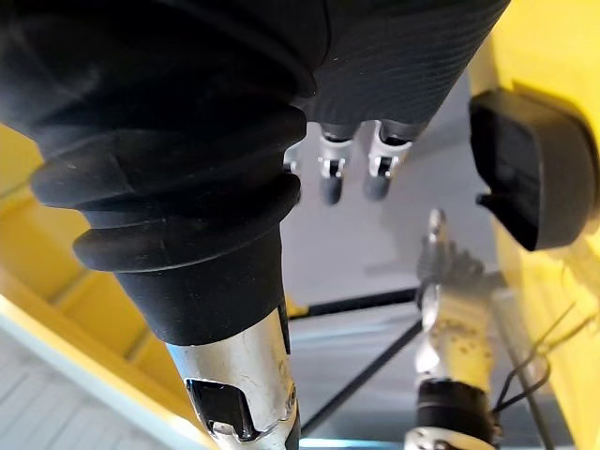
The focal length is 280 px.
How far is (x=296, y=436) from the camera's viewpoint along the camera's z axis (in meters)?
0.129

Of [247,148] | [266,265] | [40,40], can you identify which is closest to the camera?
[40,40]

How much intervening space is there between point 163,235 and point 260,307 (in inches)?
1.48

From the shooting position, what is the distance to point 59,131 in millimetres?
50

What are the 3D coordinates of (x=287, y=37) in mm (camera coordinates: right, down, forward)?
(-1, -35, 50)

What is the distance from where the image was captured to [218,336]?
0.086 meters

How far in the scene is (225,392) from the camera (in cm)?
9.5

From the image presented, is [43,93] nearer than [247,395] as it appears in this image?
Yes

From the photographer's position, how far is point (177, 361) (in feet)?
0.302

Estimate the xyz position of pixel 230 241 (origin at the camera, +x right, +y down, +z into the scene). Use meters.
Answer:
(-0.014, 0.001, 0.067)

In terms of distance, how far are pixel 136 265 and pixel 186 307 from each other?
20mm

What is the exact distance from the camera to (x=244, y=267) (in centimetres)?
7.7

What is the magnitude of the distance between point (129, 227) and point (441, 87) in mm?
86

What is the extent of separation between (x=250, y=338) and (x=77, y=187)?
0.062 m

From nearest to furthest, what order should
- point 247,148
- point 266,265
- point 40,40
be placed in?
point 40,40 < point 247,148 < point 266,265

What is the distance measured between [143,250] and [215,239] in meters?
0.016

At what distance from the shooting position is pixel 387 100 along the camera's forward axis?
79 millimetres

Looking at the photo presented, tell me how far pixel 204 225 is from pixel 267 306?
0.036 metres

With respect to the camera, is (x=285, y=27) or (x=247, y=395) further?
(x=247, y=395)

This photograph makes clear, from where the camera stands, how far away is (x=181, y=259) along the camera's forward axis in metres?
0.065

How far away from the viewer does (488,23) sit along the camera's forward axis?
6.2cm

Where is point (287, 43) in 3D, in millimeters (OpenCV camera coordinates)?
(-1, -35, 51)

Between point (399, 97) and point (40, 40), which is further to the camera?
point (399, 97)
